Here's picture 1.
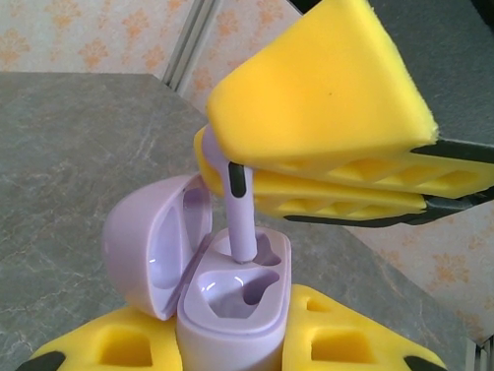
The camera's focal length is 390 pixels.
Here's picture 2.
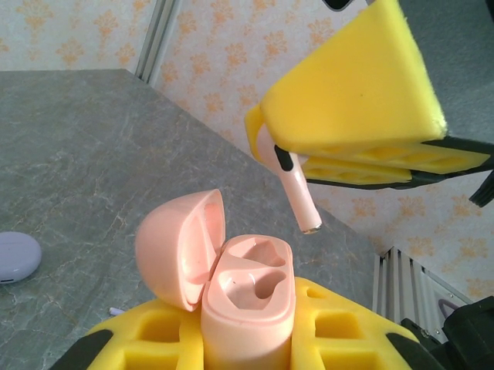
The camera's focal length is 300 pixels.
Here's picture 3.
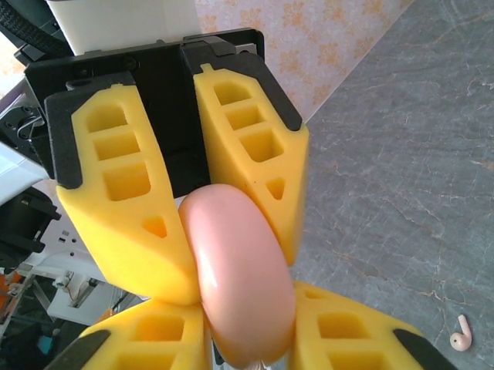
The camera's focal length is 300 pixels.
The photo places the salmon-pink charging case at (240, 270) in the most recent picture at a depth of 63 millimetres.
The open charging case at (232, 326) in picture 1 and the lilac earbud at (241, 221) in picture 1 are 22 millimetres apart.
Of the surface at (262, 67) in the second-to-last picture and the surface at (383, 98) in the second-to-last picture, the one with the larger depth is the surface at (262, 67) in the second-to-last picture.
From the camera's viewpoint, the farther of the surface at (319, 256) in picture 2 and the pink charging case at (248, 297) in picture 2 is the surface at (319, 256) in picture 2.
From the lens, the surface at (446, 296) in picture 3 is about 318 millimetres away.
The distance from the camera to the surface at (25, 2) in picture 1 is 494 millimetres.
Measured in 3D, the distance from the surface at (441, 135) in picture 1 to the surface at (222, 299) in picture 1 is 51 millimetres.
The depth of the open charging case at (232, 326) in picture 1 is 66 millimetres.
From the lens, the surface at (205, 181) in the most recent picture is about 142 millimetres away.
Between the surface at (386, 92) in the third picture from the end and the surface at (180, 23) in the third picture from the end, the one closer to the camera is the surface at (386, 92) in the third picture from the end.
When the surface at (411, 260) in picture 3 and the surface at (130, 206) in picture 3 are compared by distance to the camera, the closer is the surface at (130, 206) in picture 3.
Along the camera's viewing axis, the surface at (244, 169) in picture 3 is 79 millimetres out.
